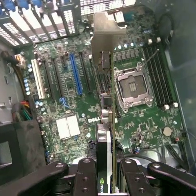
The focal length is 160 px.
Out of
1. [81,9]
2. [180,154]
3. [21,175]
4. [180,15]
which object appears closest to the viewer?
[21,175]

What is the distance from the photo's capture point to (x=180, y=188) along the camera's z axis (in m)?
0.084

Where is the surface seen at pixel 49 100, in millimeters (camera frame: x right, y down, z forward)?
(-106, 6, 350)

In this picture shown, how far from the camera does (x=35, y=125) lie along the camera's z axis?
12.11 inches

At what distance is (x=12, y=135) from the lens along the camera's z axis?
0.740 feet

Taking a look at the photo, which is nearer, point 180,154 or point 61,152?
point 61,152

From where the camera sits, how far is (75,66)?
0.350 metres

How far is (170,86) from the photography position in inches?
14.26

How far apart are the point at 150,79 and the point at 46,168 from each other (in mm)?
319

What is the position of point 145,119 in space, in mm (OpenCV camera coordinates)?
(104, 47, 356)

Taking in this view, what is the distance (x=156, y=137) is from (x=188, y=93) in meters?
0.115

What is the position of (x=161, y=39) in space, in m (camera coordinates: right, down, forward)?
(0.145, -0.133, 0.367)

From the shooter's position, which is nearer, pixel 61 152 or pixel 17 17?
pixel 17 17

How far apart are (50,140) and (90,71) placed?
0.569 feet

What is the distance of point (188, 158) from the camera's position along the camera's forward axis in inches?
14.39

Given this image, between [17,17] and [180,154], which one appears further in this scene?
[180,154]

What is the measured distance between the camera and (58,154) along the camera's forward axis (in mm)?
343

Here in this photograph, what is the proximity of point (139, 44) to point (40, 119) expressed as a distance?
0.897 feet

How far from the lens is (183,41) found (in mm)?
295

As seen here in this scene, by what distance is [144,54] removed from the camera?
1.195ft

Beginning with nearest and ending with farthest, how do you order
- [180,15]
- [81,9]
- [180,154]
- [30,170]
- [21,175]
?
1. [21,175]
2. [30,170]
3. [180,15]
4. [81,9]
5. [180,154]

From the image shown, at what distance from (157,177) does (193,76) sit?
0.256 metres

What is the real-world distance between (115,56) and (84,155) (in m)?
0.227
